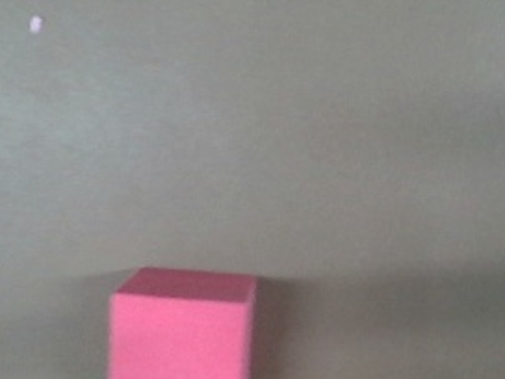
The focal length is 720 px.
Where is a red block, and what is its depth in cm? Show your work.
Pixel: (181, 346)
Edge pixels: (110, 342), (249, 354)
Apparent span = √((249 - 110)² + (354 - 342)²) = 140 px
Physical span ≈ 6.2 cm
Depth = focal length · physical span / apparent span = 720 · 6.2 / 140 = 31.9 cm
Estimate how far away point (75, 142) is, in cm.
36.9
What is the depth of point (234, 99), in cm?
36.0
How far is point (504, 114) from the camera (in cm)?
35.2
